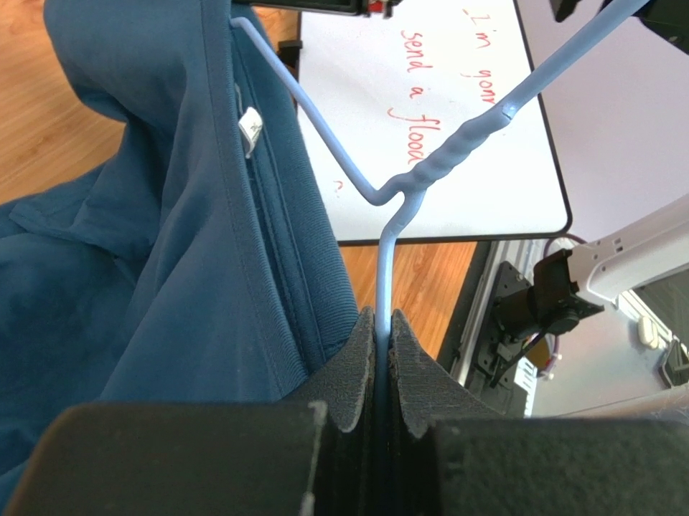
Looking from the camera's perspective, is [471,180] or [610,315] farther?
[610,315]

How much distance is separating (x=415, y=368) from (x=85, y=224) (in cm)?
34.1

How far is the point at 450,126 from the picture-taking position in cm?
53.3

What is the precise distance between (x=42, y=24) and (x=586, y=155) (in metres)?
0.720

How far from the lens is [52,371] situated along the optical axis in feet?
1.093

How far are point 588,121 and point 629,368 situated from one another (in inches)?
17.59

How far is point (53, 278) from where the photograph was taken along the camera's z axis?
343 mm

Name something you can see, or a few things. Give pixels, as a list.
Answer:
- light blue hanger (448, 161)

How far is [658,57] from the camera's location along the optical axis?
57.9cm

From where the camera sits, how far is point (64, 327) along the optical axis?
1.135 ft

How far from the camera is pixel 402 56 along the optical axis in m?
0.584

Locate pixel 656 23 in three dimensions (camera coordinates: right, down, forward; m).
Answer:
(0.166, -0.125, 0.233)

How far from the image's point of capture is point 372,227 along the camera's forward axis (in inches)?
18.93

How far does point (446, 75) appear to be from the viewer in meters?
0.566

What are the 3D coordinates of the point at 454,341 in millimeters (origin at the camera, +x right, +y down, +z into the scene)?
(142, 107, 587)

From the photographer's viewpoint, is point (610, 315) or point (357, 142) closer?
point (357, 142)

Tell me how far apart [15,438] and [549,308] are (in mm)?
517

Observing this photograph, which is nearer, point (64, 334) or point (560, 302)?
point (64, 334)
